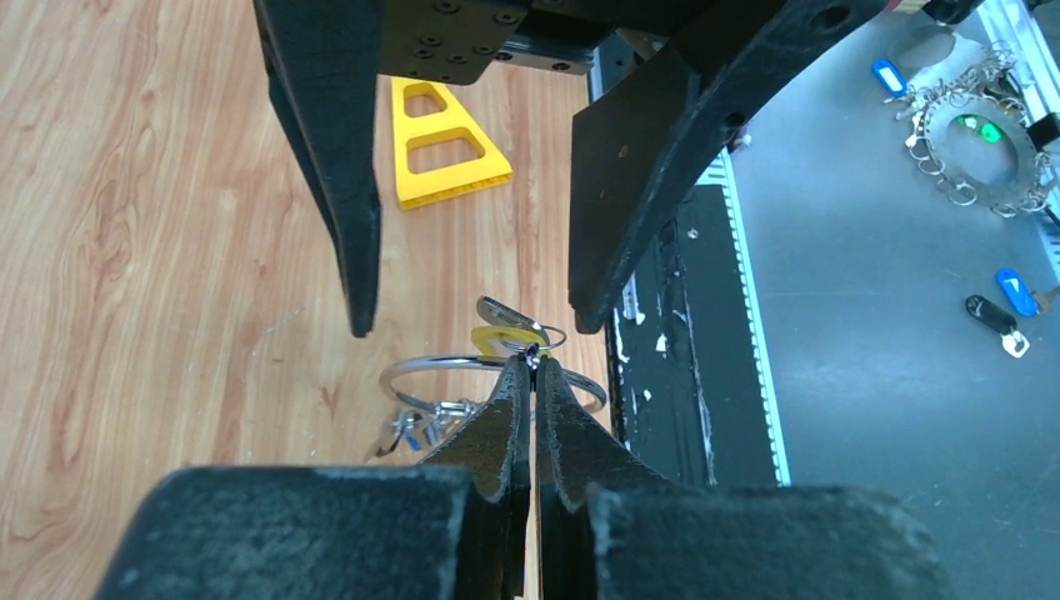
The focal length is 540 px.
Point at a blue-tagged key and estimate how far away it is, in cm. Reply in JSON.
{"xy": [1010, 281], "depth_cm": 51.4}
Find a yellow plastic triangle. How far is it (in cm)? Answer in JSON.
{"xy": [439, 184], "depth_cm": 43.6}
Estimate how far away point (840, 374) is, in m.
0.452
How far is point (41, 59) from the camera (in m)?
0.426
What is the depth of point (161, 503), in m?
0.033
